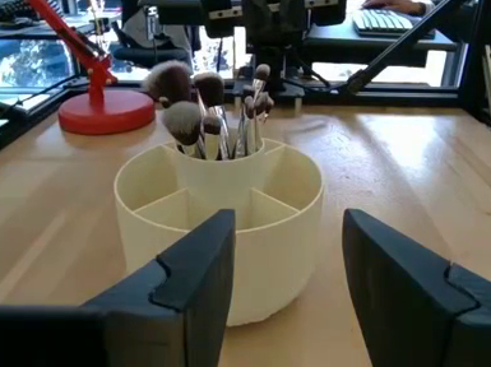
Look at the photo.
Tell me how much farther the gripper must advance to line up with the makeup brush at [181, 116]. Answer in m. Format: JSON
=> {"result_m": 0.160}
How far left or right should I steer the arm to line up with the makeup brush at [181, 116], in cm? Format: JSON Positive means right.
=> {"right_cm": -5.6}
